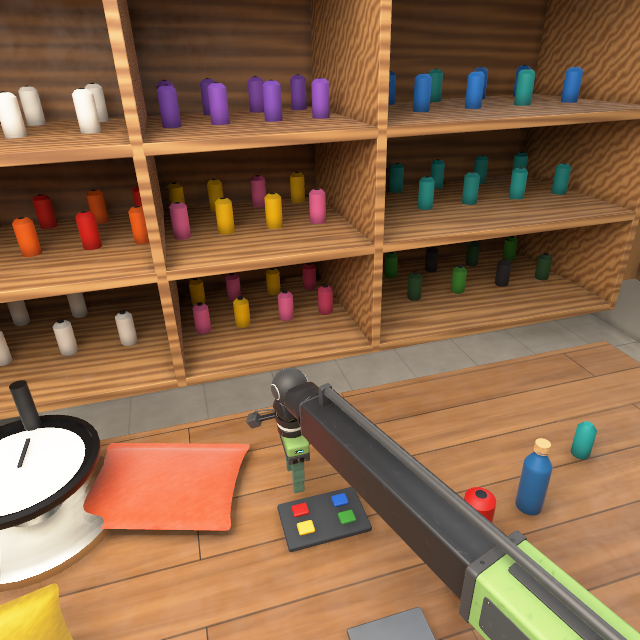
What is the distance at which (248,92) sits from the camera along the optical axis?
173.8 centimetres

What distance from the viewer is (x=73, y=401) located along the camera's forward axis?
1459mm

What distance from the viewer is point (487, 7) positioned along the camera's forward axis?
1906 millimetres

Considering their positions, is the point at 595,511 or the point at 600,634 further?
the point at 595,511

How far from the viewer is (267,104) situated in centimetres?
149.0

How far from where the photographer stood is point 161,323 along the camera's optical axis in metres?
1.844

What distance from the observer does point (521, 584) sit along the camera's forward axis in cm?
57.9

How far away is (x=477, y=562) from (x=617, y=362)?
4.120 feet

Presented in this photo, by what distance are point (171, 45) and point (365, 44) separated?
72.5 cm

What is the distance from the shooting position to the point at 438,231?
62.80 inches

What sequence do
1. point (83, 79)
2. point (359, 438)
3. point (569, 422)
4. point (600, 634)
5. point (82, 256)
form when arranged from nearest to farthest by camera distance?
point (600, 634) → point (359, 438) → point (569, 422) → point (82, 256) → point (83, 79)

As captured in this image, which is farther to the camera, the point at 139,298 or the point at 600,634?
the point at 139,298

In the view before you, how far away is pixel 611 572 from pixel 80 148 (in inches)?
56.63

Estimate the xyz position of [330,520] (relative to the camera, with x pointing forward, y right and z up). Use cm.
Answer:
(107.2, 2.2, -42.6)

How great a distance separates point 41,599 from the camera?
73.7cm

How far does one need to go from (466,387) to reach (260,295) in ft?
2.987

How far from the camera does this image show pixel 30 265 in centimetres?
142.8

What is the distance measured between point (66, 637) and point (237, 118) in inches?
55.47

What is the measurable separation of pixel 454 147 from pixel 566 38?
1.773ft

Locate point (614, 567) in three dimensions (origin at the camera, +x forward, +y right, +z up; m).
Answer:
(0.975, 0.569, -0.478)

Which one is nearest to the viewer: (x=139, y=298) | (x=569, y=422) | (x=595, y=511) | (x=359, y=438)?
(x=359, y=438)

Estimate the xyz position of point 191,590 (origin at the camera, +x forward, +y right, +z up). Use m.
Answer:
(0.956, -0.244, -0.513)

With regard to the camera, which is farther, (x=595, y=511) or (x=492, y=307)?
(x=492, y=307)
